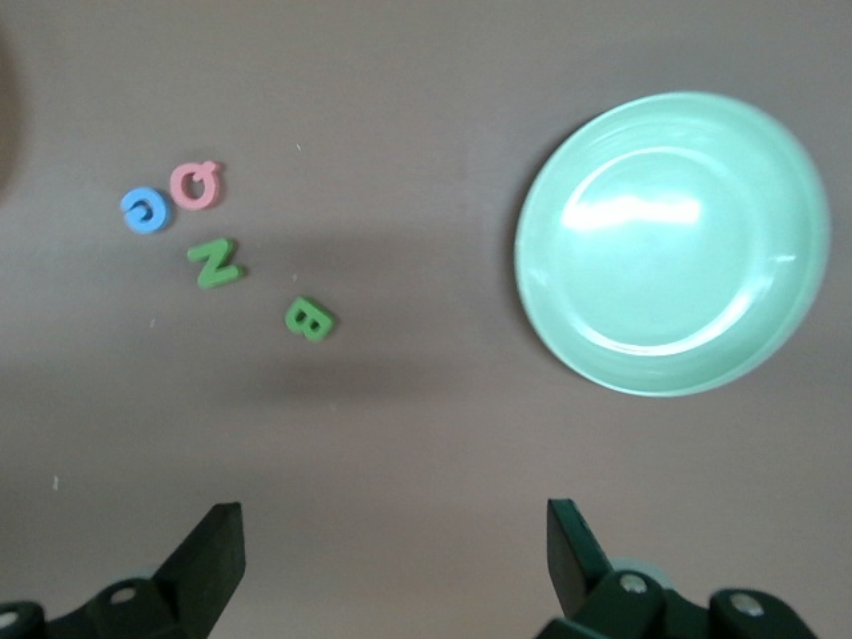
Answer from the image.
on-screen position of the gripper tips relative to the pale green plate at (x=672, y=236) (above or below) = Below.
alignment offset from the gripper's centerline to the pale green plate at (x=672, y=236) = Right 18 centimeters; up 10 centimeters.
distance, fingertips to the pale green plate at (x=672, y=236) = 28 centimeters.
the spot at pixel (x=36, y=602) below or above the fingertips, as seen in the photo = Below.
